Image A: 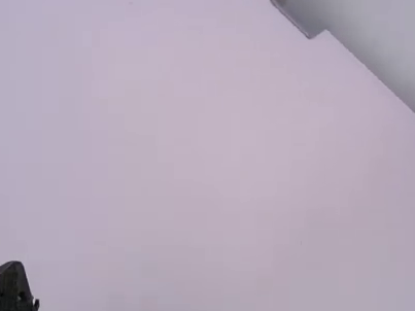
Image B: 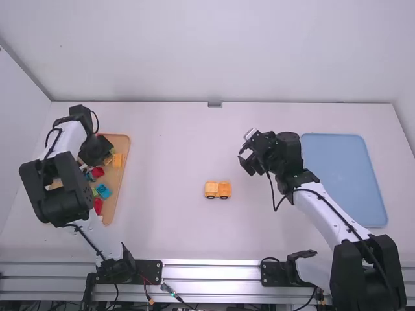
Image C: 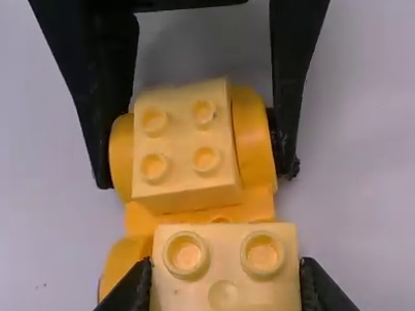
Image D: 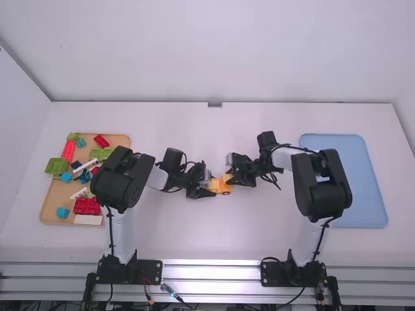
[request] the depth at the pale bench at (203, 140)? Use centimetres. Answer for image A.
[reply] 31.9 cm
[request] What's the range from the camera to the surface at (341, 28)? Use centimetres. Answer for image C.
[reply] 18.4 cm
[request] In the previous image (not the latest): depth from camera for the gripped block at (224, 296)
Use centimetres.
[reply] 8.6 cm
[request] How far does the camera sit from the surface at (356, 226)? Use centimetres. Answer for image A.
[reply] 32.5 cm
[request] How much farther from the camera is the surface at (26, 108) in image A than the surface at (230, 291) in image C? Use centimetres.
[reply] 20.2 cm
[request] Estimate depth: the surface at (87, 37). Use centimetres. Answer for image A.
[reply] 32.9 cm
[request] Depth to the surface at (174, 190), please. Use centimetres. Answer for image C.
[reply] 12.1 cm
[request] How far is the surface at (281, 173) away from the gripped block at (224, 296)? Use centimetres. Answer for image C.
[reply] 6.8 cm
